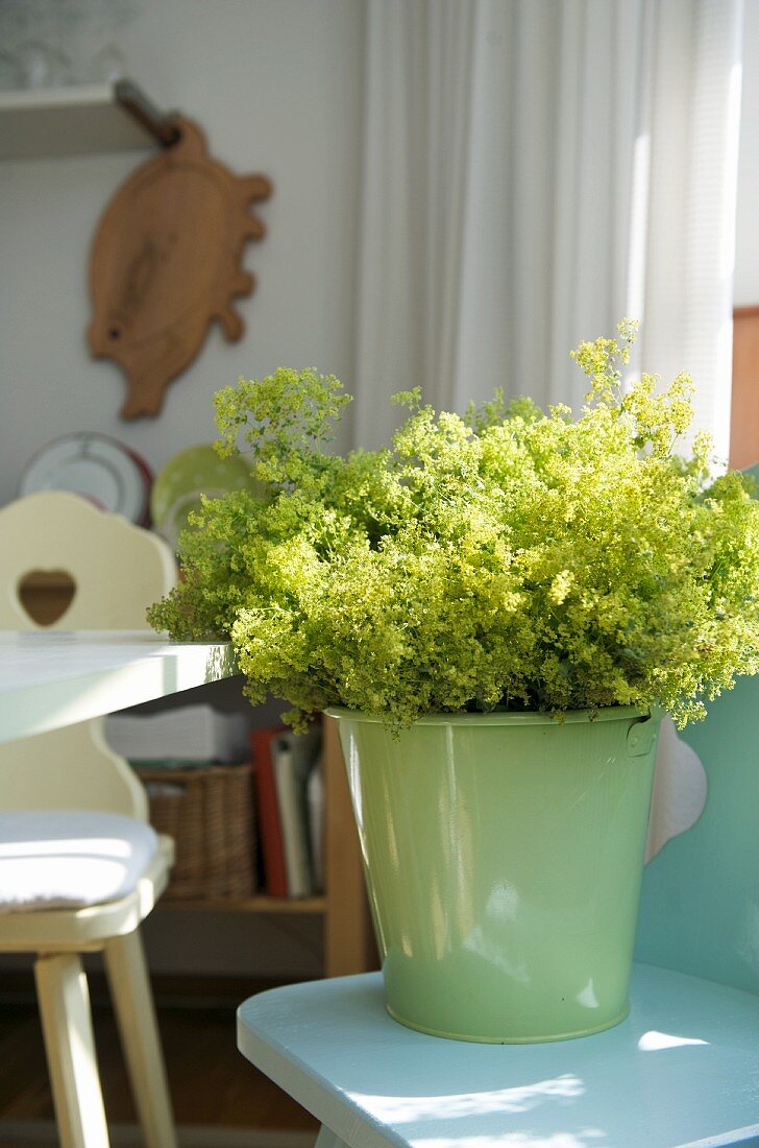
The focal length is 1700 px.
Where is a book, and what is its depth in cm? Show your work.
Location: (268, 812)
Edges: (262, 730), (276, 895)
Apparent size = √((276 - 262)² + (895 - 730)²) = 166 px
Physical size ≈ 25.3 cm
Depth = focal length × physical size / apparent size = 1700 × 25.3 / 166 = 259.1 cm
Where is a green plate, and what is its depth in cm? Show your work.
Location: (193, 484)
Edges: (151, 516), (239, 455)
Apparent size = √((239 - 151)² + (516 - 455)²) = 107 px
Physical size ≈ 17.4 cm
Depth = focal length × physical size / apparent size = 1700 × 17.4 / 107 = 276.4 cm
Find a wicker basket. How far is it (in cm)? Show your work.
Location: (205, 829)
Edges: (190, 768), (223, 898)
Apparent size = √((223 - 190)² + (898 - 768)²) = 134 px
Physical size ≈ 20.4 cm
Depth = focal length × physical size / apparent size = 1700 × 20.4 / 134 = 258.8 cm
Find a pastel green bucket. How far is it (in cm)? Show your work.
Location: (504, 865)
Edges: (492, 714), (517, 1041)
Apparent size = √((517 - 492)² + (1041 - 714)²) = 328 px
Physical size ≈ 27.4 cm
Depth = focal length × physical size / apparent size = 1700 × 27.4 / 328 = 142.0 cm
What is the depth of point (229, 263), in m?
2.931
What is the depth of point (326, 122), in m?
2.911
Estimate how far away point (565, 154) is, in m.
2.576
